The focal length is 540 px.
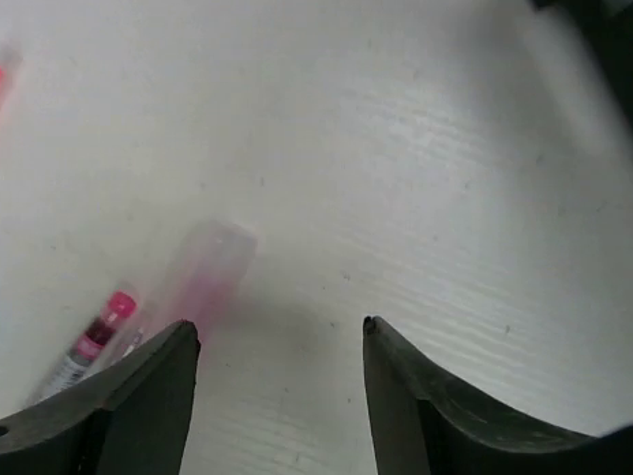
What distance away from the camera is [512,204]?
18.5 cm

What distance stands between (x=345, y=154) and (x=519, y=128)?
2.30 inches

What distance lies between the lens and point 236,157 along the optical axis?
0.190 m

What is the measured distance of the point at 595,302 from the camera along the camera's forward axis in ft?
0.605

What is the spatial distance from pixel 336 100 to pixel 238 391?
0.357 ft

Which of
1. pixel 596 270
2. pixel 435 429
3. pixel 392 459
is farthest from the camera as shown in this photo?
pixel 596 270

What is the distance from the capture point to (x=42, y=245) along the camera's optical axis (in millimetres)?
195

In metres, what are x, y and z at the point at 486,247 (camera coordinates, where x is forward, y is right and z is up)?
(0.186, 0.058, -0.004)

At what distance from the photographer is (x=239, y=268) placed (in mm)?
191

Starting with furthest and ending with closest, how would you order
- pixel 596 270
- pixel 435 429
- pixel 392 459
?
pixel 596 270 > pixel 392 459 > pixel 435 429

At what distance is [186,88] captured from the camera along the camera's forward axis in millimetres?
190

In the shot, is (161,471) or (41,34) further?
(41,34)

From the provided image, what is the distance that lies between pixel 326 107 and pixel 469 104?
0.158 ft

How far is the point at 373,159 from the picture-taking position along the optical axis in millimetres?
187

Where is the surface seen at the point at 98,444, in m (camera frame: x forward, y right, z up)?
(0.074, -0.031, -0.029)

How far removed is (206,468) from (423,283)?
0.345ft

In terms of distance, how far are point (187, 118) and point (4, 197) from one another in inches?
2.96

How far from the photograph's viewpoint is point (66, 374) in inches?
7.51

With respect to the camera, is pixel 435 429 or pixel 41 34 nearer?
pixel 435 429

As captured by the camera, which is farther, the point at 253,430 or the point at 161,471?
the point at 253,430

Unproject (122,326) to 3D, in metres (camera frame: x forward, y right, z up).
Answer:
(0.193, -0.071, -0.033)

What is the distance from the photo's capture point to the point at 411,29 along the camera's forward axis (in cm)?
18.4

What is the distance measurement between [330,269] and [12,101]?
0.429 feet
